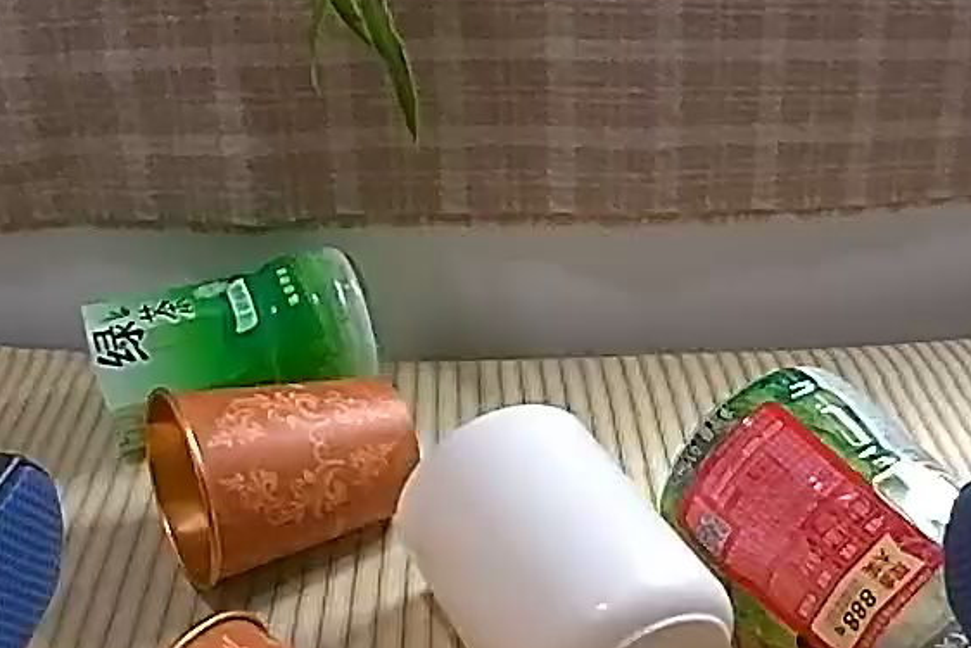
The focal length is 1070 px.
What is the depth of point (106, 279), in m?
0.486
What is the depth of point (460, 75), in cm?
45.9
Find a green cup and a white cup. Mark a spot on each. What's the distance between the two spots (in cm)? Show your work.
Green cup: at (292, 318), depth ≈ 41.9 cm
White cup: at (590, 616), depth ≈ 26.2 cm
Gap across the image ≈ 12.0 cm
Depth gap = 41.9 - 26.2 = 15.7 cm
Total distance = √(gap across the image² + depth gap²) = √(12.0² + 15.7²) = 19.8 cm
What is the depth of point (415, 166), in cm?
47.6
